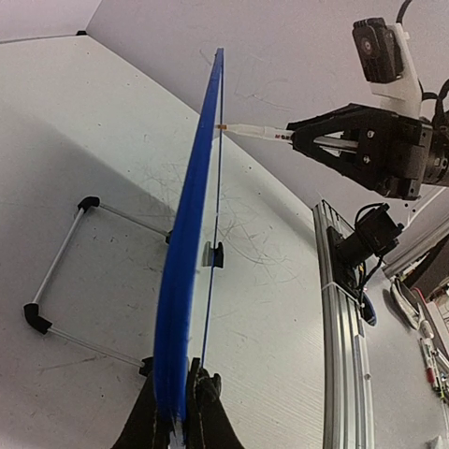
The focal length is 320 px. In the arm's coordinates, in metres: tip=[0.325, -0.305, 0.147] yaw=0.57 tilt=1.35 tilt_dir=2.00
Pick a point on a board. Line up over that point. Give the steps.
Board: at (190, 234)
Going straight down, the gripper lands at: (67, 433)
Gap right in the picture ≈ -0.027 m (measured in the arm's xy plane; from this camera angle, the point appears right of the landing spot)
Gap up in the picture ≈ 0.009 m
Picture right, in the arm's axes = (cos(yaw), sin(yaw)) = (cos(0.57), sin(0.57)) = (0.842, 0.540)
Picture up, in the arm's axes = (-sin(yaw), cos(yaw)) = (-0.540, 0.842)
Move = gap right × picture right + gap up × picture up = -0.027 × (0.842, 0.540) + 0.009 × (-0.540, 0.842) = (-0.028, -0.007) m
Target = tip + move = (0.325, -0.305) + (-0.028, -0.007) = (0.297, -0.312) m
Length of the move = √((-0.028)² + (-0.007)²) = 0.029 m
Lined up to begin with (within 0.02 m)? 0.029 ≥ 0.02, so no
